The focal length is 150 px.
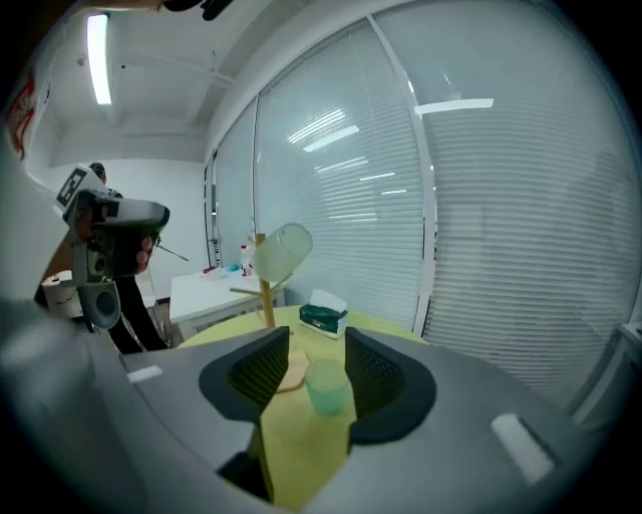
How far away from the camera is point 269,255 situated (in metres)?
0.227

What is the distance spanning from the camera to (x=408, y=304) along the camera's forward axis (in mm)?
503

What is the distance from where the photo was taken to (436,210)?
0.399 metres

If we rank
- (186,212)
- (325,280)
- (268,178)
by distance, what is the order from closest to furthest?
(325,280)
(268,178)
(186,212)

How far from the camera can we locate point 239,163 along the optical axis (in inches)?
47.29

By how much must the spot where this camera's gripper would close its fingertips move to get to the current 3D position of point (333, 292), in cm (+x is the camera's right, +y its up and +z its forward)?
(7.9, -14.2, 62.1)

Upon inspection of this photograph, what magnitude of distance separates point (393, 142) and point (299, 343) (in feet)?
2.509

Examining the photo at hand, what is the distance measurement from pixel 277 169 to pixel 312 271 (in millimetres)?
676

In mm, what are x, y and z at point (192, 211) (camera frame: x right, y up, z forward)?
(-2275, 748, 2195)

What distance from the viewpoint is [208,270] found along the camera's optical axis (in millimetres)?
888

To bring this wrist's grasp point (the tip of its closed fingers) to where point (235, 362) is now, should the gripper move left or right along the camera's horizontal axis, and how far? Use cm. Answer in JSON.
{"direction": "left", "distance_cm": 3.2}

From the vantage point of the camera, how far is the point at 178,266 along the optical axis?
209.1 centimetres

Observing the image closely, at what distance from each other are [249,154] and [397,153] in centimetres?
116.1

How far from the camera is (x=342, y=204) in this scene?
2.074 feet

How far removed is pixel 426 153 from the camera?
1.238ft

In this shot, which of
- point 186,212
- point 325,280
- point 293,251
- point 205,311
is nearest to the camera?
point 293,251

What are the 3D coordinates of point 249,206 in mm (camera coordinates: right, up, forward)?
(-559, 375, 1124)

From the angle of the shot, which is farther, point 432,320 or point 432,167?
point 432,320

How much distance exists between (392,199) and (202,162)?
332.9 cm

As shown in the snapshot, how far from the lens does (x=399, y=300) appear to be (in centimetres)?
52.4

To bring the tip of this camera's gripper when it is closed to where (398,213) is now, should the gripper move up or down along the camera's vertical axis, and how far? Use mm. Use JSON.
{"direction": "up", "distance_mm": 193}

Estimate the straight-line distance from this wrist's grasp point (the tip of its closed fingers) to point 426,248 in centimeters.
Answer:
48.1

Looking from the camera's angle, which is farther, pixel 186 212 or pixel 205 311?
pixel 186 212

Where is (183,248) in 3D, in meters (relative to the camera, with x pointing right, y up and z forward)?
(-2.400, 0.079, 2.142)

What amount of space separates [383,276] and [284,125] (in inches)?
41.13

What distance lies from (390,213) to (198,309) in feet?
2.782
